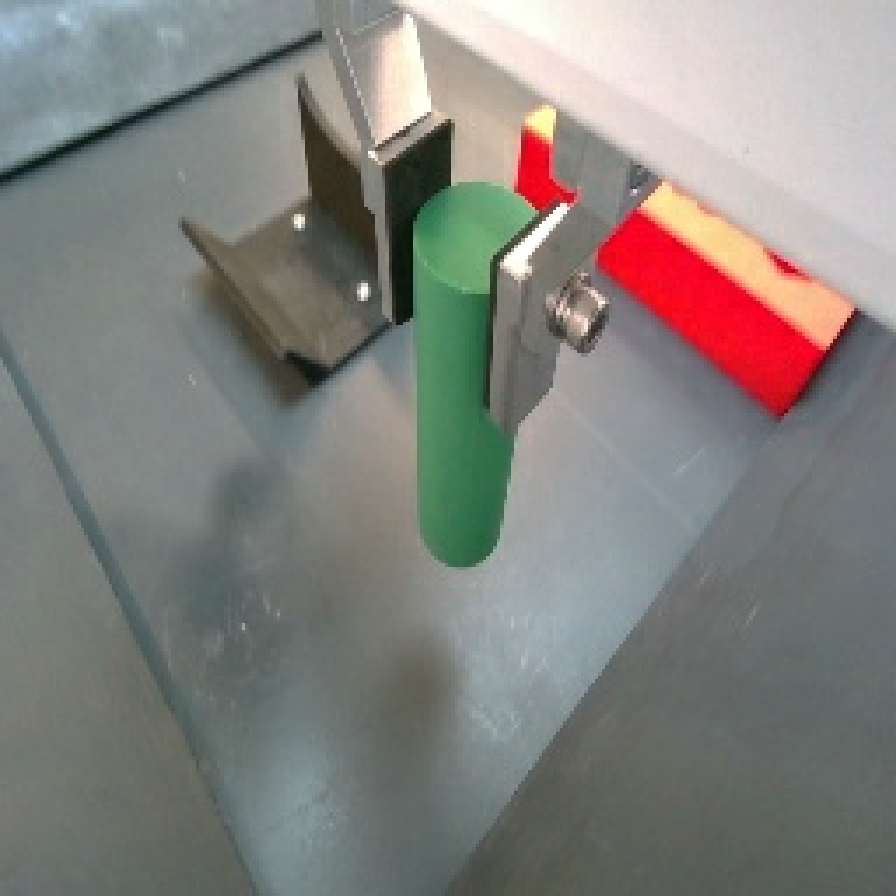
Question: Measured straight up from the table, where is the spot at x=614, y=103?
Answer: 227mm.

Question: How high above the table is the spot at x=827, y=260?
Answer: 226mm.

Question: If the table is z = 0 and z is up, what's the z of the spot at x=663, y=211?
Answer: 50mm.

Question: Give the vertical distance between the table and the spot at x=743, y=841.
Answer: 75mm.

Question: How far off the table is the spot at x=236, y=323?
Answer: 0mm.

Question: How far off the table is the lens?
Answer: 263mm.

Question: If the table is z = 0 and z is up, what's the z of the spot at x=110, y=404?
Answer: 0mm.

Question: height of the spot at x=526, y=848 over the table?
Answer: 24mm.

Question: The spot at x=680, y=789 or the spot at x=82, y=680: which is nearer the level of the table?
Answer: The spot at x=82, y=680.

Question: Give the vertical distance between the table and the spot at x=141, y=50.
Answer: 28mm.

